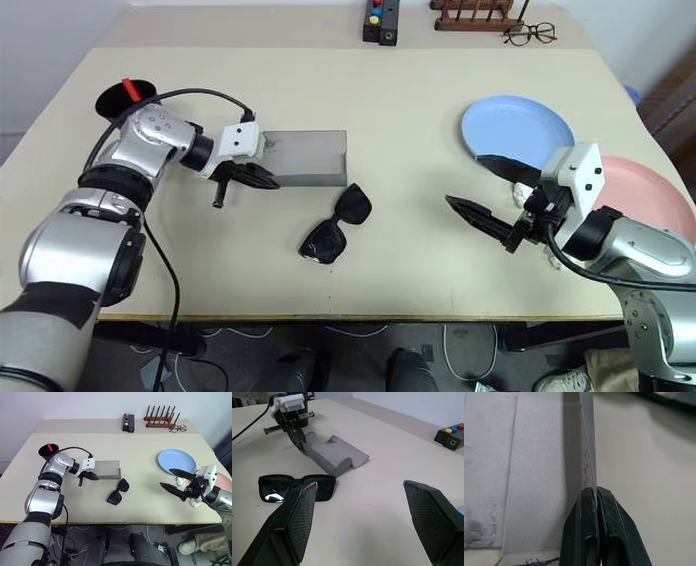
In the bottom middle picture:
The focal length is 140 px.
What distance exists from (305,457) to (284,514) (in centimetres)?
30.8

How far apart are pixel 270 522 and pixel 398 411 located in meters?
0.813

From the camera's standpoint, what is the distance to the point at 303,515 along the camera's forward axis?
73 millimetres

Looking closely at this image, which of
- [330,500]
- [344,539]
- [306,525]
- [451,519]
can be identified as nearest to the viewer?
[451,519]

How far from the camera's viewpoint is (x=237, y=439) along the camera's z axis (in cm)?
39.0

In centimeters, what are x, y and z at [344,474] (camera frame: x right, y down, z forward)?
(-0.7, -0.9, 31.4)

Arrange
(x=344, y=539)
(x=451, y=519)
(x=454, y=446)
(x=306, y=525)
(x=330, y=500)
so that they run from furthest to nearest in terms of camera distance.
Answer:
(x=454, y=446) > (x=330, y=500) > (x=344, y=539) > (x=306, y=525) > (x=451, y=519)

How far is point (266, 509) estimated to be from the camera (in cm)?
23.6

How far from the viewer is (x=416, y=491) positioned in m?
0.083

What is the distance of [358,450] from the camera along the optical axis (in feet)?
1.267

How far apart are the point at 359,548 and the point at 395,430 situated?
478mm

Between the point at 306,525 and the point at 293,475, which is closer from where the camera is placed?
the point at 306,525

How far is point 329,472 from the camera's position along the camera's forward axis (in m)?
0.307

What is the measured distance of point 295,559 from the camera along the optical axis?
64 mm

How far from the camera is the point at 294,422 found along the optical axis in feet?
1.054

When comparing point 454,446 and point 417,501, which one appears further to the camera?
point 454,446

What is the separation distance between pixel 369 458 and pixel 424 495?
0.302 m

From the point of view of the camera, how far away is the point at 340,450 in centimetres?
38.7

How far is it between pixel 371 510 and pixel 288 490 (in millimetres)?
148

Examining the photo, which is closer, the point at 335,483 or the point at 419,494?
the point at 419,494

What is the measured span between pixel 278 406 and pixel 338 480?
0.628ft

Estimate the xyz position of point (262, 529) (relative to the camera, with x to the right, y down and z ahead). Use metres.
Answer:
(-0.033, 0.020, 0.056)

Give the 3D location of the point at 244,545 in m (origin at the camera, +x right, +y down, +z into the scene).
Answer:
(-0.138, 0.090, 0.192)
